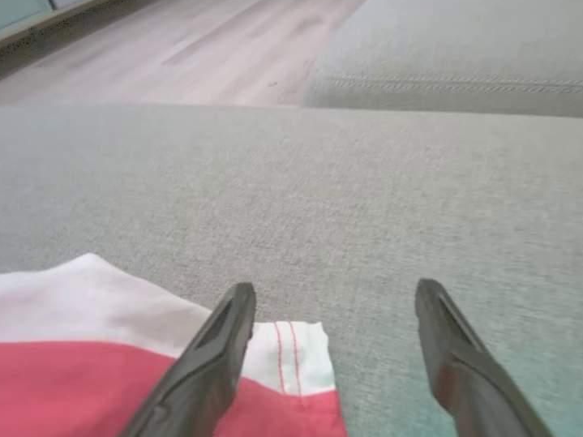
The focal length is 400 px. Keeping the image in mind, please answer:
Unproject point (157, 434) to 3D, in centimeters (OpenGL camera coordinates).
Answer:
(-2.2, -3.6, -6.5)

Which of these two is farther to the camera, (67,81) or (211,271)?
(67,81)

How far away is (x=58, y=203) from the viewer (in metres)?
0.244

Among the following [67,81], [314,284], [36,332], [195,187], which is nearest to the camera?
[36,332]

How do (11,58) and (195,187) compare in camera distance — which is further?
(11,58)

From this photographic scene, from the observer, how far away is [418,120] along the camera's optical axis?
0.269 metres

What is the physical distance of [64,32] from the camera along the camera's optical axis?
96.52 inches

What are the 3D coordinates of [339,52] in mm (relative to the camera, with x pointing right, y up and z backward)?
(58, 198, -499)

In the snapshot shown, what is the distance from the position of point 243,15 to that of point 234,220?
2.179 m

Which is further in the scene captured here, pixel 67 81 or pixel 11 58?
pixel 11 58

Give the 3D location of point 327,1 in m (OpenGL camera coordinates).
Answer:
(0.185, 1.088, -2.119)

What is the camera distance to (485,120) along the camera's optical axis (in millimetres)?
260

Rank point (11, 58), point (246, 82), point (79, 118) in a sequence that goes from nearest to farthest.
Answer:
point (79, 118) → point (246, 82) → point (11, 58)

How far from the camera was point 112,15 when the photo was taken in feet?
8.506

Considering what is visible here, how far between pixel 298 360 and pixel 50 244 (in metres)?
0.154

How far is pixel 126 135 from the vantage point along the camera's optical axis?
0.312 metres

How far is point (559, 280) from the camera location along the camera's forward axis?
138mm

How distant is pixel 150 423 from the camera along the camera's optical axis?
0.066 metres

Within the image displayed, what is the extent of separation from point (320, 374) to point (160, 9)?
9.282 feet

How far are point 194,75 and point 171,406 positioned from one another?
63.84 inches

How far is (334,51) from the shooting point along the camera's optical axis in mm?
506

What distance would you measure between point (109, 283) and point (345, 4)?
86.36 inches

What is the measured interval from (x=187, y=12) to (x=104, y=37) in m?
0.469
